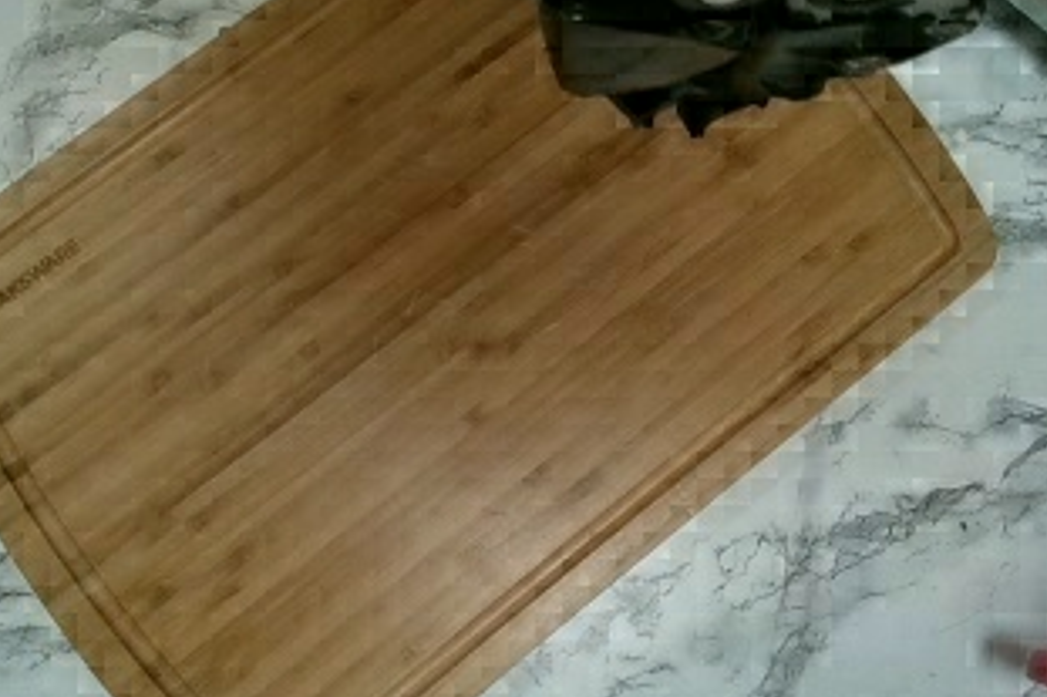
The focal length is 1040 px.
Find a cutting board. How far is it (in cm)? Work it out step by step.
Location: (429, 382)
Endpoints: (236, 27), (634, 565)
Apparent size = sqrt((634 - 236)^2 + (565 - 27)^2) = 669 px
Physical size: about 29.6 cm
Depth = focal length * physical size / apparent size = 1040 * 29.6 / 669 = 46.0 cm
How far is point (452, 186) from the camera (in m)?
0.457
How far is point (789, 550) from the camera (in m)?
0.434
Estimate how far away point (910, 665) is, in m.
0.426
